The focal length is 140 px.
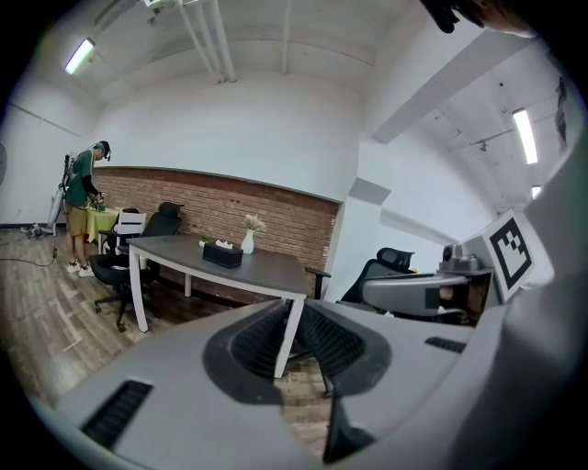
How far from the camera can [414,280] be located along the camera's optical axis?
96mm

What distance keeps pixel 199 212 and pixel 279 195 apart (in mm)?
921

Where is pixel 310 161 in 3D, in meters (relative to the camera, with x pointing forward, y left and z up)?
(1.308, -0.174, 0.756)

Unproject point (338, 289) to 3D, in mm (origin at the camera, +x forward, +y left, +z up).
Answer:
(1326, -457, -563)

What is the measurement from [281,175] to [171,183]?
1.382m

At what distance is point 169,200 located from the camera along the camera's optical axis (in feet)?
4.318

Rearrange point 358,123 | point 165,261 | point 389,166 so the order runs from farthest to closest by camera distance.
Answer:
point 358,123 > point 389,166 > point 165,261

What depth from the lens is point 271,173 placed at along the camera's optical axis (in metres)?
1.287

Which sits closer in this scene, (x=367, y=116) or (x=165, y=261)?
(x=165, y=261)

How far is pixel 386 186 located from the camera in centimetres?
115.3

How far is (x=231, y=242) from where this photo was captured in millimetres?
1402

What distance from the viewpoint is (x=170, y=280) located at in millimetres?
1348

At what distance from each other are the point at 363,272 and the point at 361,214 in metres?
0.572

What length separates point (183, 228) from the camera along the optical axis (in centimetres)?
134.9

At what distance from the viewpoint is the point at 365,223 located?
1312 mm

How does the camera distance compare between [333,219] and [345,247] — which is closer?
[345,247]

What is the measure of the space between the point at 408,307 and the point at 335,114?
1.966 metres
